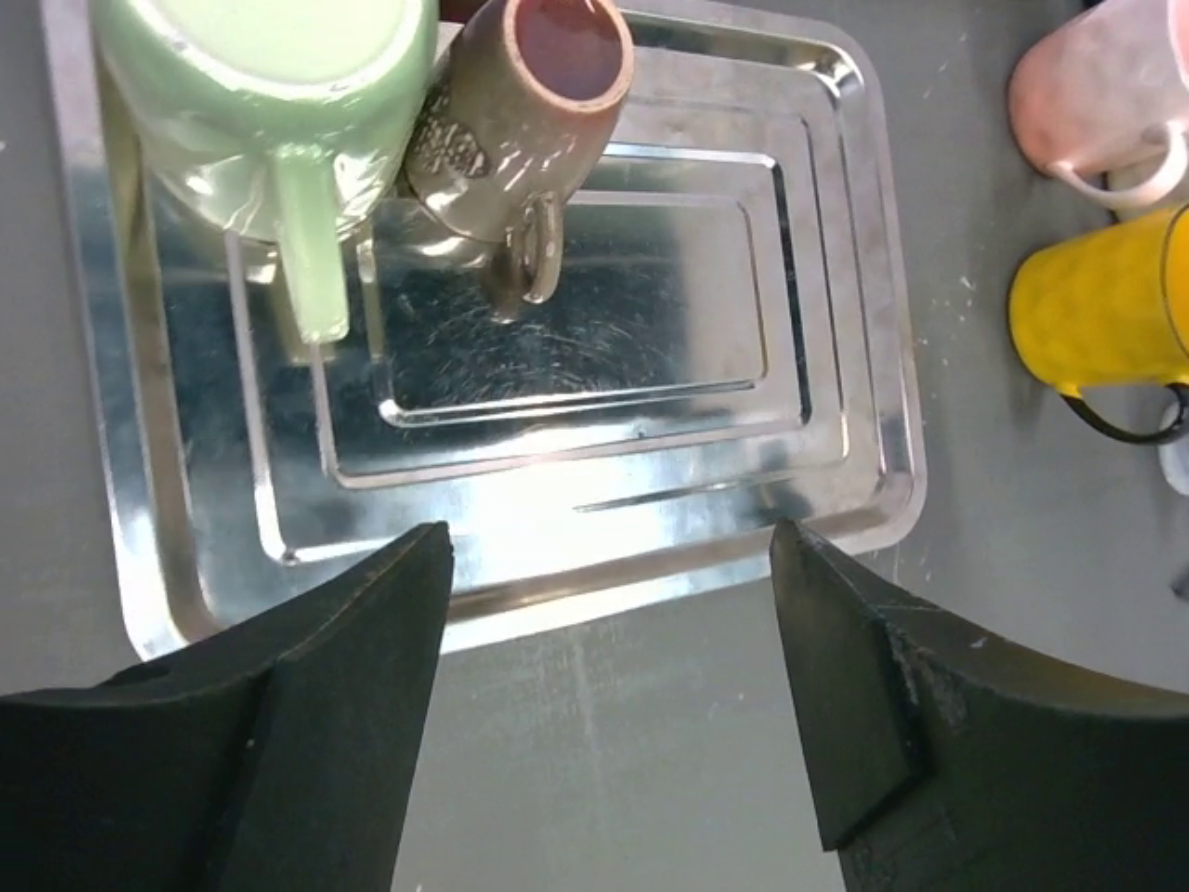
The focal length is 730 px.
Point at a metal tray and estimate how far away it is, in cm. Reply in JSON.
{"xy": [614, 441], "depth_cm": 30.7}
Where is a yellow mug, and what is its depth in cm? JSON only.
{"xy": [1100, 298], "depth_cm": 36.6}
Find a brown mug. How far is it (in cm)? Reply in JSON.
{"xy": [526, 97], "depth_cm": 20.8}
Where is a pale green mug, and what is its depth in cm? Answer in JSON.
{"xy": [274, 106], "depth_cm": 17.3}
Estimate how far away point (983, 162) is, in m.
0.414
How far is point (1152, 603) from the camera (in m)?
0.468
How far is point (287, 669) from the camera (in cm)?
7.7
